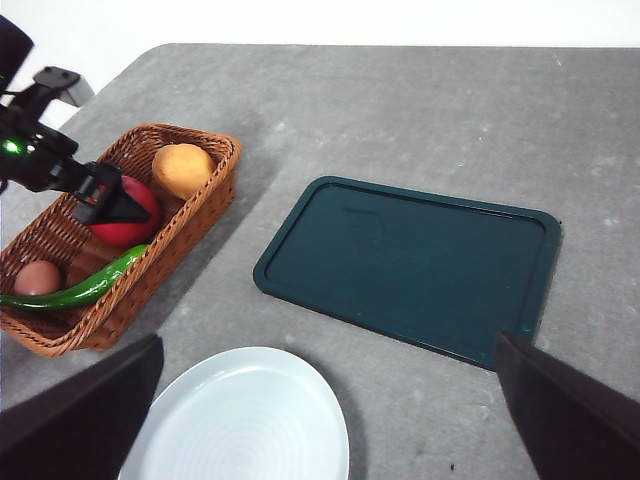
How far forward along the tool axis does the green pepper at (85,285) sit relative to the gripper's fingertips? 31.6cm more.
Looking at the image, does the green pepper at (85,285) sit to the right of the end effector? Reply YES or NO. NO
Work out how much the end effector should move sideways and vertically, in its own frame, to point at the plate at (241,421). The in-plane displacement from the gripper axis to the plate at (241,421) amounts to 7.1cm to the left and 20.2cm down.
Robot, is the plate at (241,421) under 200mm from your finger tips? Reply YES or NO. NO
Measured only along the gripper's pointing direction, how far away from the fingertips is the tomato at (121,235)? About 35.7cm.
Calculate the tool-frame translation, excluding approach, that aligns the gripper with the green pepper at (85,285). The gripper should go 25.1cm to the left and 14.3cm down.
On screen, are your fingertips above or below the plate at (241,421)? The fingertips appear above the plate at (241,421) in the camera image.
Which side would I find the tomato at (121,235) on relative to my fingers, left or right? Should be left.
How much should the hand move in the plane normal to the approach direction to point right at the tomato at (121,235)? The alignment correction needed for the tomato at (121,235) in the gripper's frame is 22.5cm to the left and 10.3cm down.
